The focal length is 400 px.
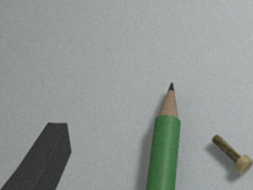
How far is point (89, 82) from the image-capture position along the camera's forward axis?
0.333 m

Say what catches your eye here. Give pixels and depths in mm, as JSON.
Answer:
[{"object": "bolt", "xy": [235, 156], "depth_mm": 237}]

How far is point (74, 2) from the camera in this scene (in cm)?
39.9

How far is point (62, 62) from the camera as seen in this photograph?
14.11 inches

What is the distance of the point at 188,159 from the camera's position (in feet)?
0.848

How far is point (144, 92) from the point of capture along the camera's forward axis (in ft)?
0.996

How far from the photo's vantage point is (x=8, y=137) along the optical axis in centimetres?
33.6
